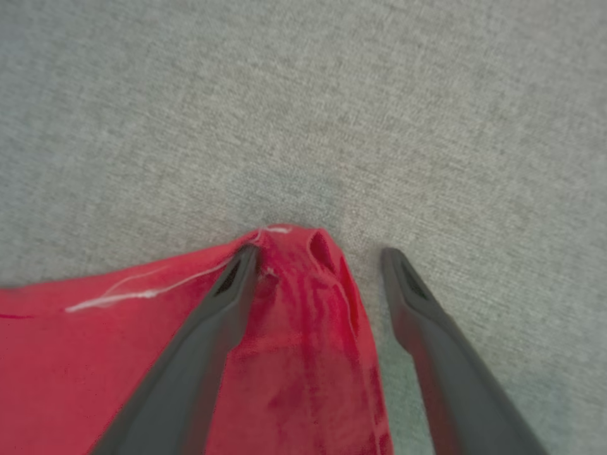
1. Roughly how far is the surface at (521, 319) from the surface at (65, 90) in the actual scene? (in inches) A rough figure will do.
7
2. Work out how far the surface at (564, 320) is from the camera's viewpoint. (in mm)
99
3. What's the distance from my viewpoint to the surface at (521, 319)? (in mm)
99
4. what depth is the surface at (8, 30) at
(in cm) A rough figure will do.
10
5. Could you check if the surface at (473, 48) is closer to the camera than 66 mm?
No
